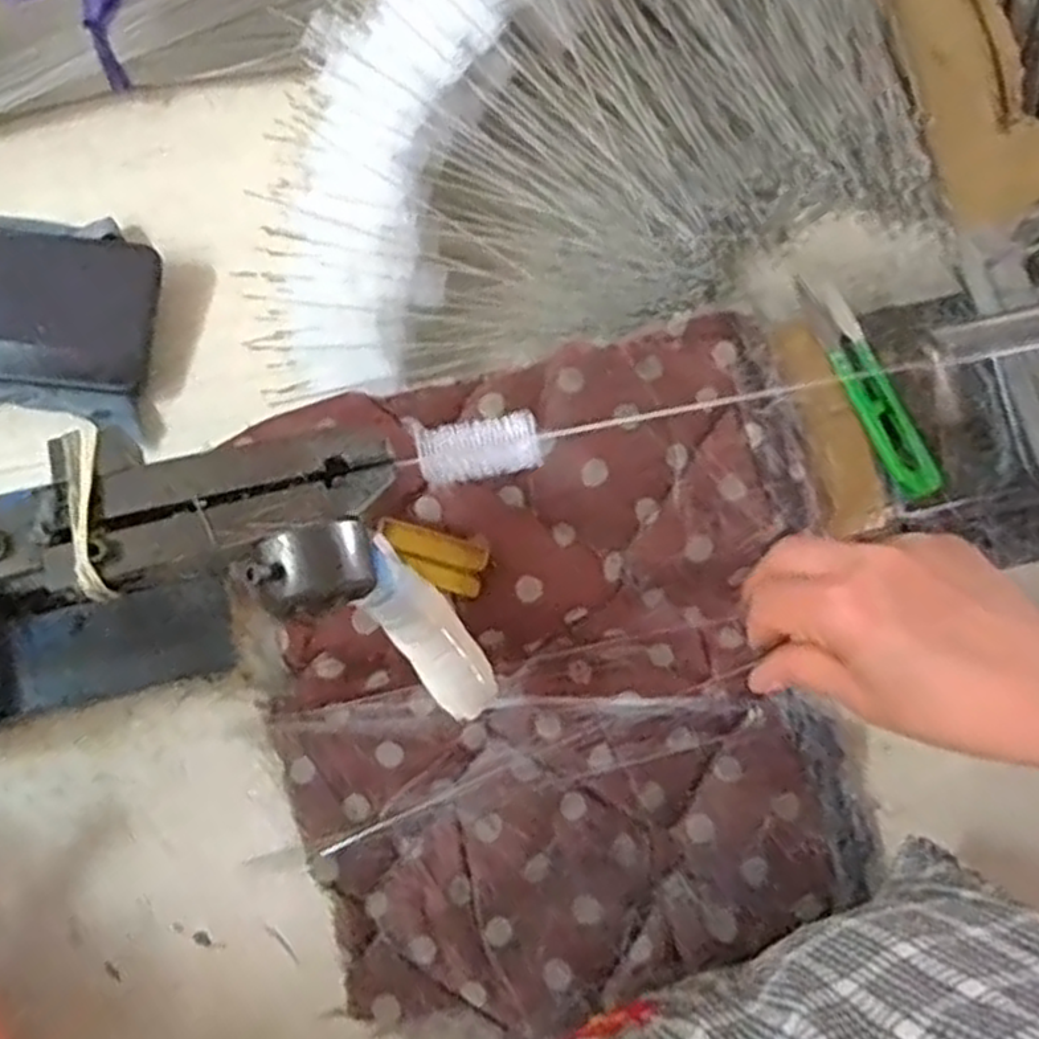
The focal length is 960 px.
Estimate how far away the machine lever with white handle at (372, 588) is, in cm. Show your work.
Edges: (255, 544), (498, 684)
Real size ≈ 10.3 cm
Size in the image = √((498 - 255)² + (684 - 544)²) = 280 px
Depth = focal length × real size / size in the image = 960 × 10.3 / 280 = 35.3 cm
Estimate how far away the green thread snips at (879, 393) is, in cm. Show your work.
Edges: (820, 287), (929, 505)
Real size ≈ 11.5 cm
Size in the image = √((929 - 820)² + (505 - 287)²) = 244 px
Depth = focal length × real size / size in the image = 960 × 11.5 / 244 = 45.2 cm
